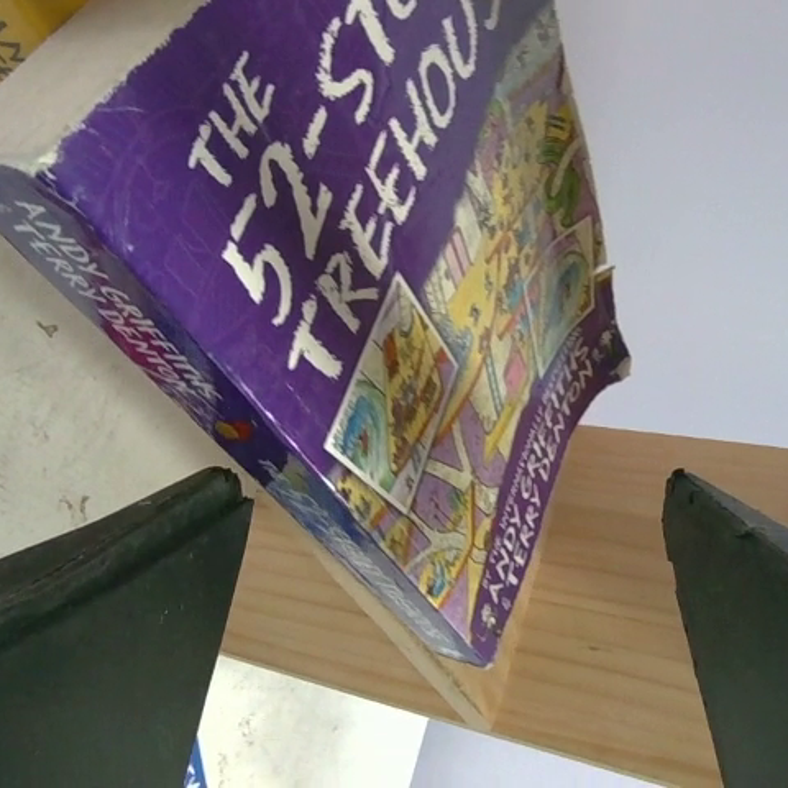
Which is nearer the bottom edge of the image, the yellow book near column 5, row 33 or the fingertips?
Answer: the fingertips
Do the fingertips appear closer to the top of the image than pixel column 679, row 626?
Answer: yes
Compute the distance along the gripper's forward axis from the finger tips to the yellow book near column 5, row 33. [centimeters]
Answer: approx. 1.6cm
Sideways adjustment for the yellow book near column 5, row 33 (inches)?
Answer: 2.3in left
